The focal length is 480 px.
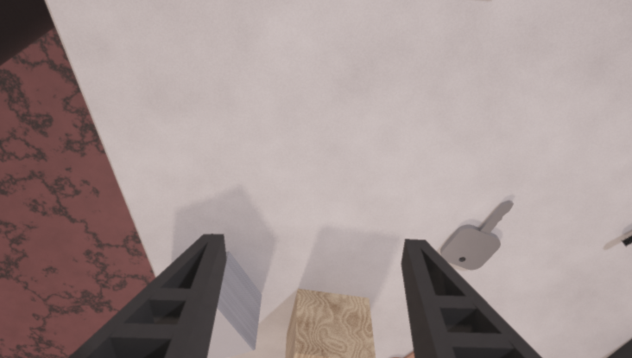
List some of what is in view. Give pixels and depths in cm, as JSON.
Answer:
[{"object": "cube", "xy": [330, 335], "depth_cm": 27.2}, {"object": "key", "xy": [475, 241], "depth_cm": 26.8}]

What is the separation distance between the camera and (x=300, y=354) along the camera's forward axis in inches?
10.20

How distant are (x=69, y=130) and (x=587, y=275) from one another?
41.27 inches

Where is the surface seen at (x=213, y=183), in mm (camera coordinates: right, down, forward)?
(-53, 2, 249)

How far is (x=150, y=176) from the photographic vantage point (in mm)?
247

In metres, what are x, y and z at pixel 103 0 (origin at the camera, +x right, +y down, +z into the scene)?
(-0.088, -0.073, 0.195)

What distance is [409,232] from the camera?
0.880ft

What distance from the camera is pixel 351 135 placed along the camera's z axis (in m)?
0.232

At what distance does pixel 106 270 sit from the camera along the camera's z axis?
1.301m

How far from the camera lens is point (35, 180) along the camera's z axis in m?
1.128

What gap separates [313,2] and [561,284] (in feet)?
0.732

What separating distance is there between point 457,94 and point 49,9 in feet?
0.591

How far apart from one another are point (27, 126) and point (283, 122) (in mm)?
1026

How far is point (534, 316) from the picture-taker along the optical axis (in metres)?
0.310

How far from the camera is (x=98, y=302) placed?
54.18 inches
